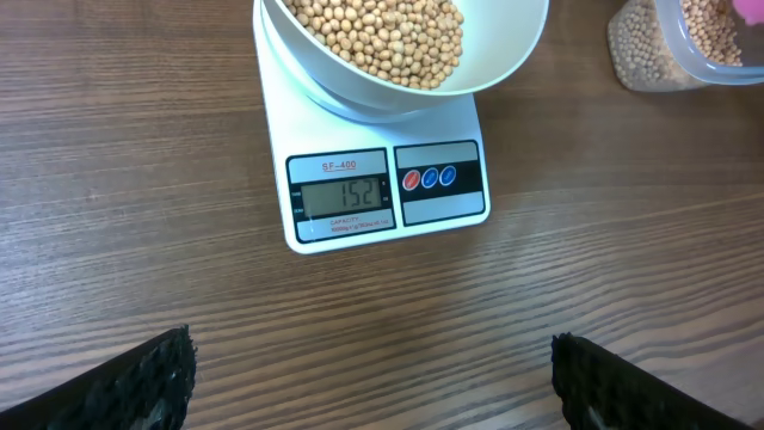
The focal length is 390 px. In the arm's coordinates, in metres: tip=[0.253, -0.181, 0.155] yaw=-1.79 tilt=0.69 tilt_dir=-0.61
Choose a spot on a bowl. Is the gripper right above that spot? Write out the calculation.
Bowl: at (503, 25)
Going straight down, the gripper lands at: (303, 308)
Offset right in the picture ≈ 0.108 m
Offset up in the picture ≈ 0.178 m
Picture right, in the arm's axes = (cos(yaw), sin(yaw)) = (cos(-1.79), sin(-1.79)) = (-0.217, -0.976)
Picture up, in the arm's axes = (-sin(yaw), cos(yaw)) = (0.976, -0.217)
Move = offset right × picture right + offset up × picture up = 0.108 × (-0.217, -0.976) + 0.178 × (0.976, -0.217) = (0.150, -0.144) m
Goal = tip + move = (0.253, -0.181) + (0.150, -0.144) = (0.403, -0.325) m
Length of the move = √(0.150² + (-0.144)²) = 0.208 m
Lined up (within 0.02 m)? 0.208 ≥ 0.02, so no
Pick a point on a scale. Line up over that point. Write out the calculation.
Scale: at (383, 179)
Going straight down, the gripper lands at: (303, 308)
Offset right in the picture ≈ 0.048 m
Offset up in the picture ≈ 0.087 m
Picture right, in the arm's axes = (cos(yaw), sin(yaw)) = (cos(-1.79), sin(-1.79)) = (-0.217, -0.976)
Picture up, in the arm's axes = (-sin(yaw), cos(yaw)) = (0.976, -0.217)
Move = offset right × picture right + offset up × picture up = 0.048 × (-0.217, -0.976) + 0.087 × (0.976, -0.217) = (0.074, -0.066) m
Goal = tip + move = (0.253, -0.181) + (0.074, -0.066) = (0.327, -0.247) m
Length of the move = √(0.074² + (-0.066)²) = 0.099 m
Already lined up (within 0.02 m)? 0.099 ≥ 0.02, so no
